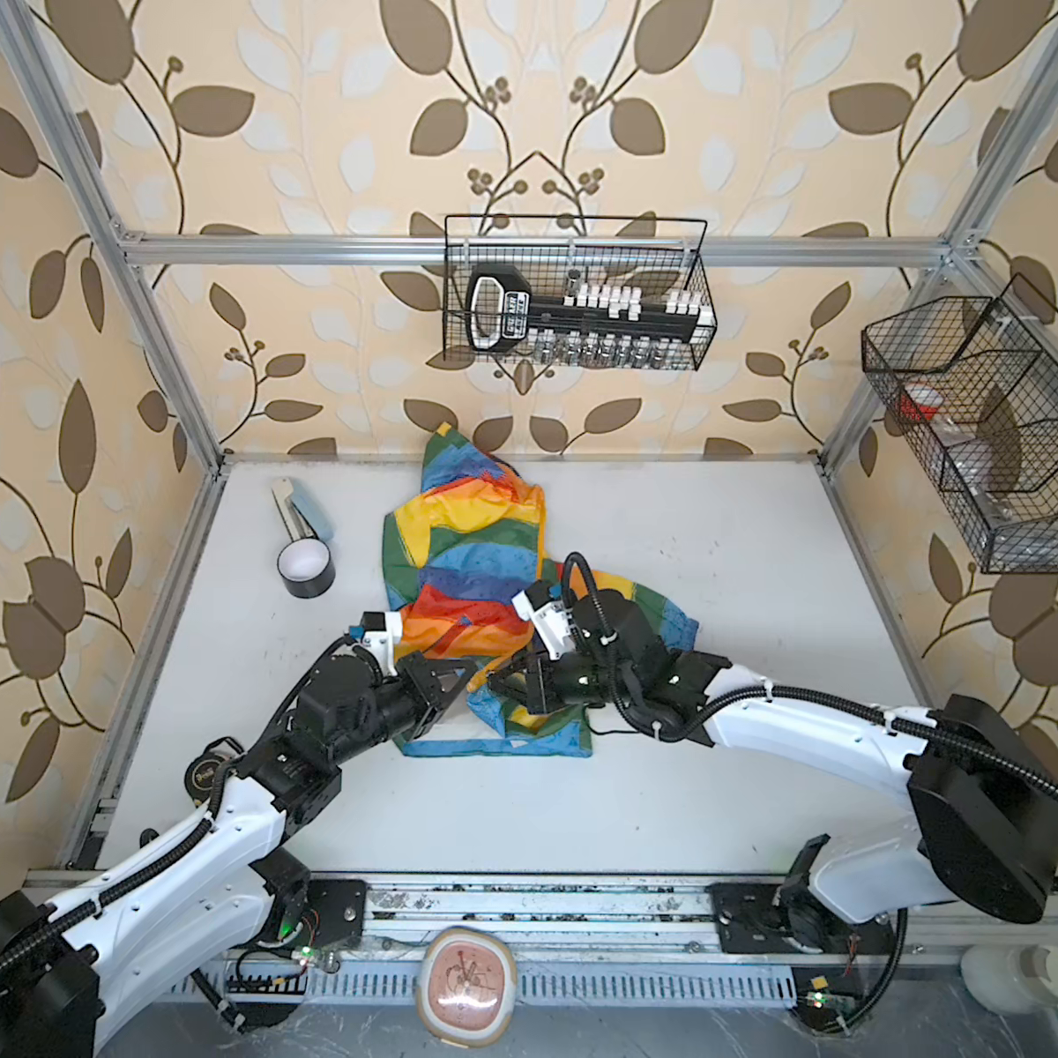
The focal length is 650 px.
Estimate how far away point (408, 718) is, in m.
0.70
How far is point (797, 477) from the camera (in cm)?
121.6
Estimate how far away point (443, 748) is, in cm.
88.9
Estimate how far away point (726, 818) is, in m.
0.85
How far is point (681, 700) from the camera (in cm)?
60.2
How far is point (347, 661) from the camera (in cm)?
63.5
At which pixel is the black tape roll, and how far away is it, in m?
(305, 566), 1.077 m
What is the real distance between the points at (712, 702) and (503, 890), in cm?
39.6
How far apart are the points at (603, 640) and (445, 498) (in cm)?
53.5
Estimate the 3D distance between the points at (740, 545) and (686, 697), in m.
0.58
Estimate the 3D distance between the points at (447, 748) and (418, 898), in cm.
18.5
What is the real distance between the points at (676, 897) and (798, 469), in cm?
80.3
